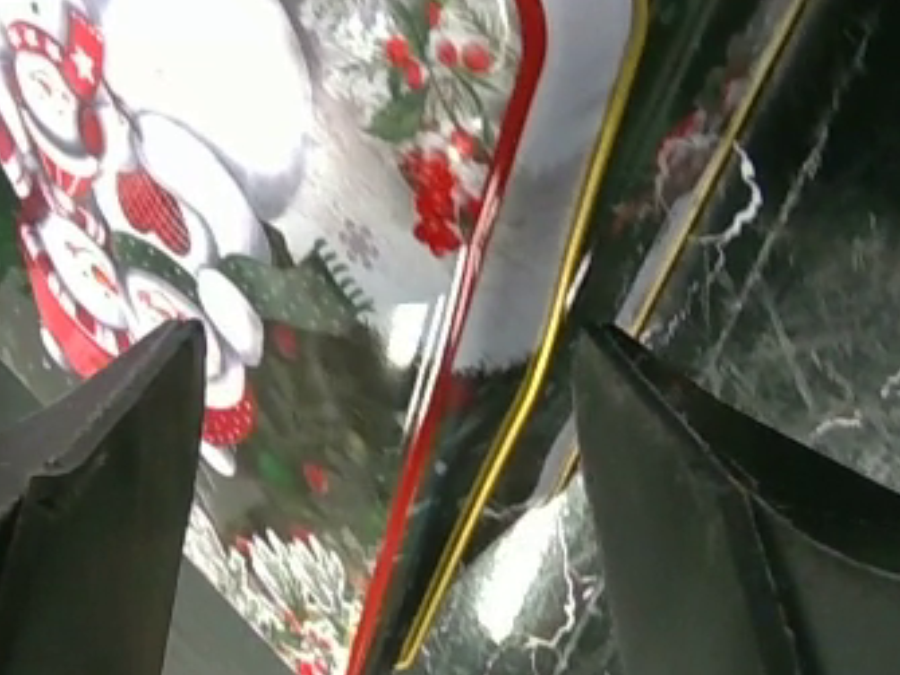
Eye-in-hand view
- You're trying to reach the snowman tin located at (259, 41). Move left or right?
- left
- What advance is still needed to bring the fingertips level with the snowman tin?
- around 2.3 centimetres
